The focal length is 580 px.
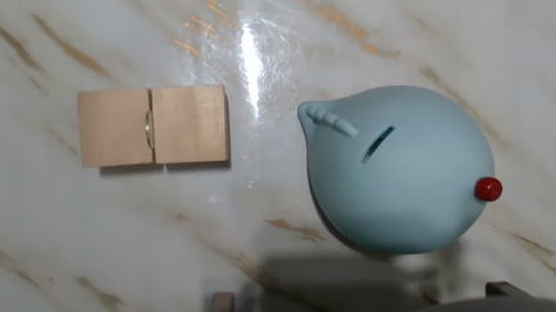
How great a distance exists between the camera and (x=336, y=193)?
0.349m

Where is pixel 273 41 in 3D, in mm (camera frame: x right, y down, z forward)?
(-3, -84, 425)

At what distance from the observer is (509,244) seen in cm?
43.4

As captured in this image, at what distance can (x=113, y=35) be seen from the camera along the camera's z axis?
0.421 m

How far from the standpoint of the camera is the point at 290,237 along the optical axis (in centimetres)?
42.8

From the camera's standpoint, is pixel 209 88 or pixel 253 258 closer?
pixel 209 88

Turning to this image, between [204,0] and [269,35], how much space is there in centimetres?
5.4

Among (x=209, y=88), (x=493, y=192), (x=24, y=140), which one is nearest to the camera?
(x=493, y=192)

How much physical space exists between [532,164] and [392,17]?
0.487ft

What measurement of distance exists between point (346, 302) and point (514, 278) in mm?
124

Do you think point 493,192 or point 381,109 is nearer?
point 493,192

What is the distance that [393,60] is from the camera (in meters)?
0.429

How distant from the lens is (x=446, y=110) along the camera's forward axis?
0.341 meters

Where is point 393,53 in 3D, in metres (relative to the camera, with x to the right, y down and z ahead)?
(0.085, -0.075, 0.428)

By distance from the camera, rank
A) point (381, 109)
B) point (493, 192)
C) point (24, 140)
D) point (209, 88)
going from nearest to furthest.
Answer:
point (493, 192)
point (381, 109)
point (209, 88)
point (24, 140)

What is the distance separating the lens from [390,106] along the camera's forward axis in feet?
1.117

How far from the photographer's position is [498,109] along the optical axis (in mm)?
432

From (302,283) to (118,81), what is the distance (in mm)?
202

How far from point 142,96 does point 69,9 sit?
0.340 feet

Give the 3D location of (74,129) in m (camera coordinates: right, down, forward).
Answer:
(-0.149, -0.019, 0.421)

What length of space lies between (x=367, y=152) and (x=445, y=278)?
6.19 inches

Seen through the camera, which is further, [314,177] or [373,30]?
[373,30]

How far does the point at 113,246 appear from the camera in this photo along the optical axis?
16.67 inches
